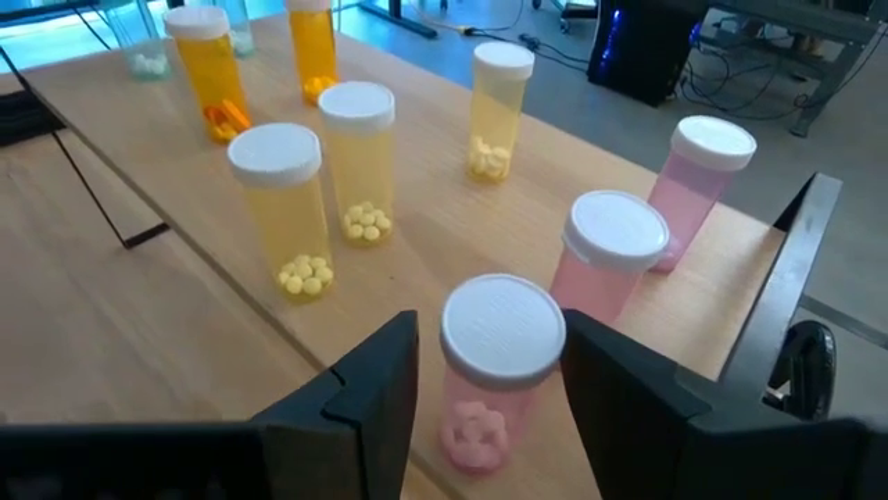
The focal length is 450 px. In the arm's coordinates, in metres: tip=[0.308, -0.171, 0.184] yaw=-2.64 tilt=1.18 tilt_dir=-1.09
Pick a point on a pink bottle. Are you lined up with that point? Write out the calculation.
Pink bottle: at (504, 331)
Going straight down, the gripper lands at: (496, 326)
Gap right in the picture ~ 0.000 m
Gap up in the picture ~ -0.010 m
Picture right, in the arm's axes = (cos(yaw), sin(yaw)) = (cos(-2.64), sin(-2.64)) = (-0.877, -0.481)
Picture up, in the arm's axes = (-sin(yaw), cos(yaw)) = (0.481, -0.877)
Move = gap right * picture right + gap up * picture up = 0.000 * (-0.877, -0.481) + (-0.010) * (0.481, -0.877) = (-0.005, 0.009) m
Goal = tip + move = (0.308, -0.171) + (-0.005, 0.009) = (0.303, -0.162) m
Distance to move = sqrt((-0.005)**2 + 0.009**2) = 0.010 m
Lined up (within 0.02 m)? 0.010 < 0.02, so yes
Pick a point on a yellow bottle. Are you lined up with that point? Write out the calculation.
Yellow bottle: at (275, 150)
Going straight down, the gripper lands at: (496, 326)
Gap right in the picture ~ -0.064 m
Gap up in the picture ~ 0.051 m
Picture right, in the arm's axes = (cos(yaw), sin(yaw)) = (cos(-2.64), sin(-2.64)) = (-0.877, -0.481)
Picture up, in the arm's axes = (-sin(yaw), cos(yaw)) = (0.481, -0.877)
Move = gap right * picture right + gap up * picture up = -0.064 * (-0.877, -0.481) + 0.051 * (0.481, -0.877) = (0.081, -0.014) m
Goal = tip + move = (0.308, -0.171) + (0.081, -0.014) = (0.389, -0.185) m
Distance to move = sqrt(0.081**2 + (-0.014)**2) = 0.082 m
Lined up (within 0.02 m)? 0.082 >= 0.02, so no
